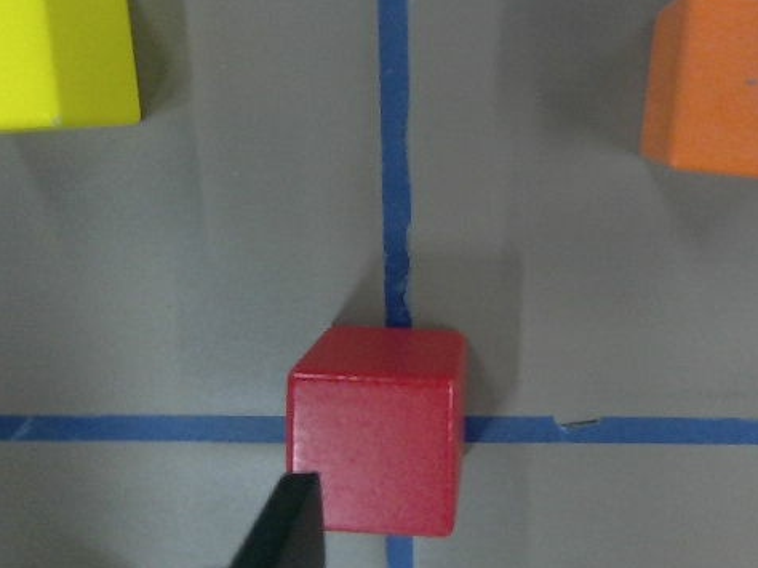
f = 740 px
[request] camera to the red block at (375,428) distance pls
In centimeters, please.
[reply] 21.4 cm
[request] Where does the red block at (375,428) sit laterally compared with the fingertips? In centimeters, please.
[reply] 4.4 cm to the left
